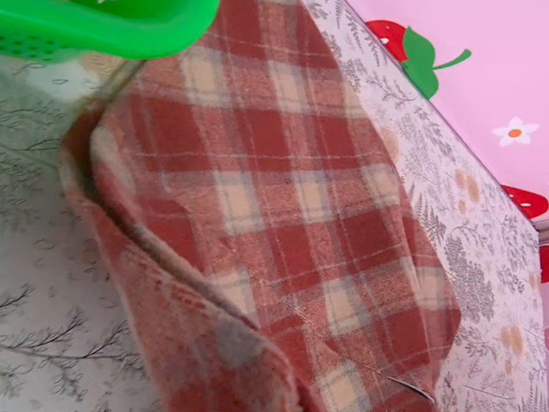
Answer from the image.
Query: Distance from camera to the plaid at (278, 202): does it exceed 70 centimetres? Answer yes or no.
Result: No
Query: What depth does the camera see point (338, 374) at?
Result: Maybe 36.6 centimetres.
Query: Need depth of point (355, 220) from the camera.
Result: Somewhere near 43.0 centimetres.
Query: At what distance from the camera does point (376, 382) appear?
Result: About 39.1 centimetres.
